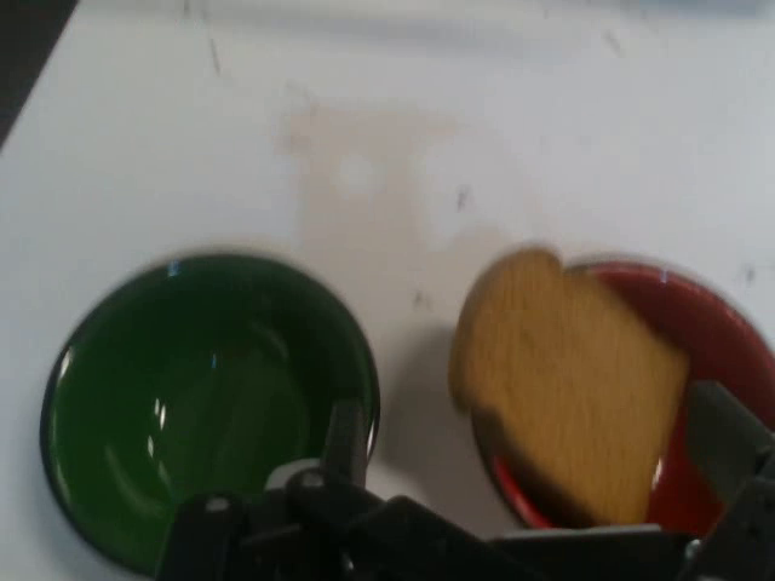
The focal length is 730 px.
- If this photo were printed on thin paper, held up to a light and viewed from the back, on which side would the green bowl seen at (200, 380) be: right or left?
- right
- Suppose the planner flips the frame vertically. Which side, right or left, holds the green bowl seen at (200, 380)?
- left
